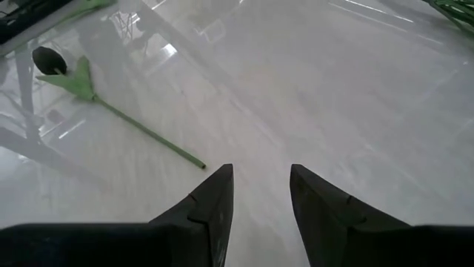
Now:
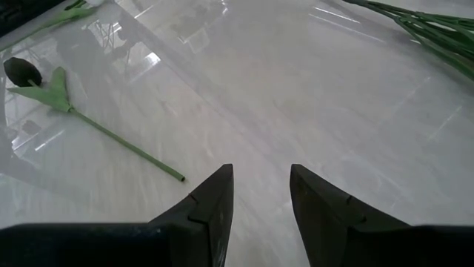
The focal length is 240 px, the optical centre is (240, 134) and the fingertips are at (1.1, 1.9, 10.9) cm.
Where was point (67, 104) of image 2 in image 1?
[90, 92]
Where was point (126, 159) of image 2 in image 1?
[147, 146]
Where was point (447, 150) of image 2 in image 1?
out of view
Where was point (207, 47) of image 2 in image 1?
[224, 38]
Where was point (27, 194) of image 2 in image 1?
[52, 179]
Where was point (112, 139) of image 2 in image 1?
[134, 126]
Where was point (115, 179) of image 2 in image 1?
[137, 165]
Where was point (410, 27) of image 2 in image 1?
[448, 10]
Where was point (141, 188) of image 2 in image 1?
[162, 174]
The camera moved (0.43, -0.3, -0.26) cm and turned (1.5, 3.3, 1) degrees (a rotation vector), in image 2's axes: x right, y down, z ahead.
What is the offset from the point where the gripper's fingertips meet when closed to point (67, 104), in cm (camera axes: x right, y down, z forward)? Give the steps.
Match in image 1: (90, 92)
Lens distortion: small
With the camera's turn undone = (90, 92) rotated by (-1.5, -3.3, -1) degrees = (70, 100)
Shift in y = 100 - 104 = -4 px, too small to triangulate
Estimated depth ≈ 26.6 cm
Right of the camera ≈ -19.5 cm
Down from the camera ≈ -3.3 cm
Offset = (right, down, depth) - fingertips = (-19.5, -3.3, 26.6) - (1.1, 1.9, 10.9) = (-20.6, -5.2, 15.7) cm
Is that point where the fingertips would close? no
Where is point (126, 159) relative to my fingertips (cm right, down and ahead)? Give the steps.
Match in image 1: (147, 146)
Lens distortion: small
With the camera's turn undone = (147, 146) rotated by (-1.5, -3.3, -1) degrees = (131, 154)
Shift in x = 131 - 126 = 5 px, too small to triangulate
Estimated depth ≈ 20.7 cm
Right of the camera = (x - centre x) · depth / focal length = (126 - 240) · 20.7 / 240 = -9.8 cm
Down from the camera = (y - centre y) · depth / focal length = (159 - 134) · 20.7 / 240 = 2.2 cm
Offset = (right, down, depth) - fingertips = (-9.8, 2.2, 20.7) - (1.1, 1.9, 10.9) = (-10.9, 0.3, 9.8) cm
Is that point where the fingertips would close? no
